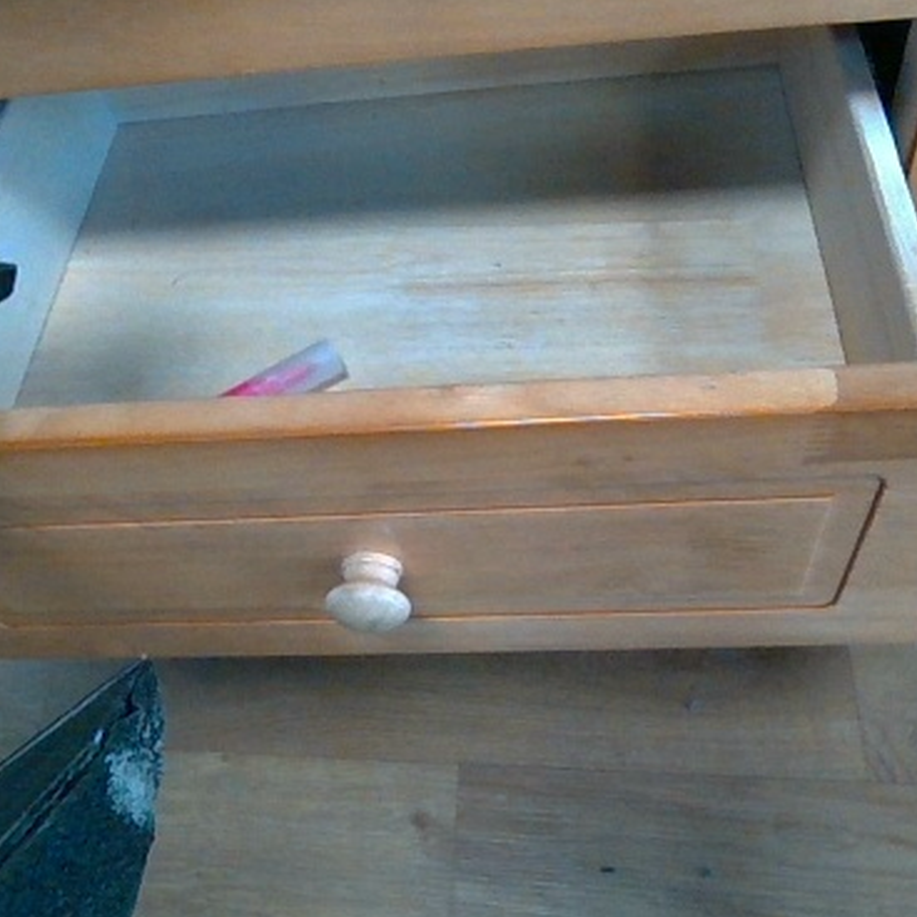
To center on the pink marker at column 285, row 375, the arm must translate left.
Looking down the gripper's axis, the fingertips are behind the pink marker at column 285, row 375 by 28.0 centimetres.
